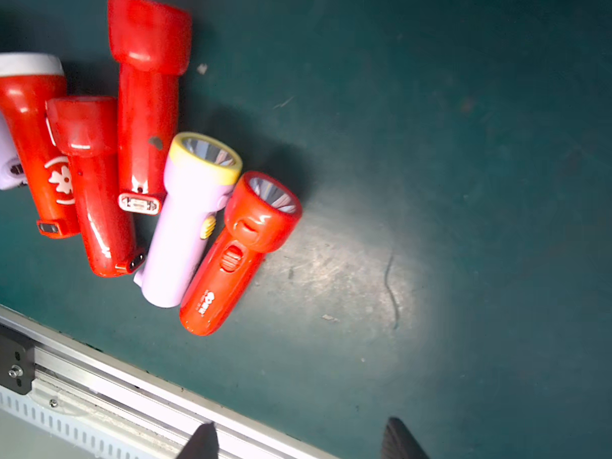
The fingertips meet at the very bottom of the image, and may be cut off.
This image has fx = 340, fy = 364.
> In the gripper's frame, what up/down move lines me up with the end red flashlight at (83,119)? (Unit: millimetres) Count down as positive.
-66
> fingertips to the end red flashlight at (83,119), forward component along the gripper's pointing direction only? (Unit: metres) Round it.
0.16
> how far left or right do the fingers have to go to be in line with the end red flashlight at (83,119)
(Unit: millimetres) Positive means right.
-133
